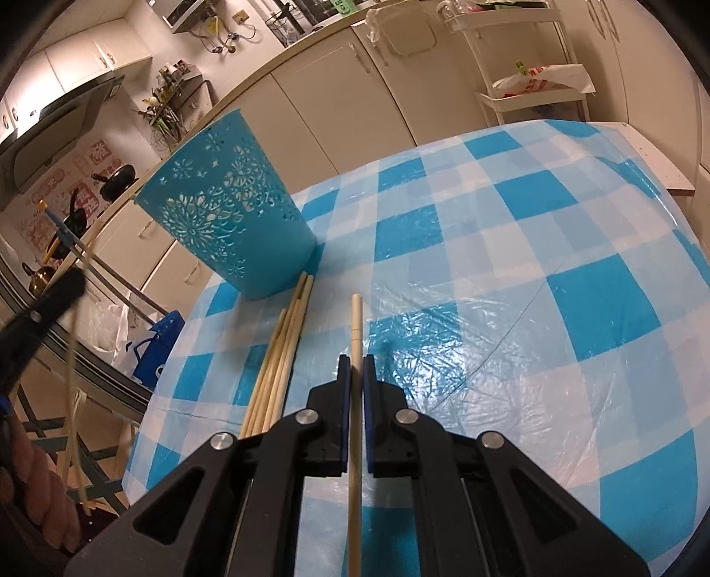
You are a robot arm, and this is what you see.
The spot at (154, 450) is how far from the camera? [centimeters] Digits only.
18.9
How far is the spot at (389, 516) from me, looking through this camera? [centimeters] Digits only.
9.3
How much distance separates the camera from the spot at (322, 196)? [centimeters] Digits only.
35.2
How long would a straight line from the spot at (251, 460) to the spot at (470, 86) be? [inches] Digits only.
43.5
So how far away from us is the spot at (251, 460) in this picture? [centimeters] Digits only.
6.0
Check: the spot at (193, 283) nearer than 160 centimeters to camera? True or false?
true
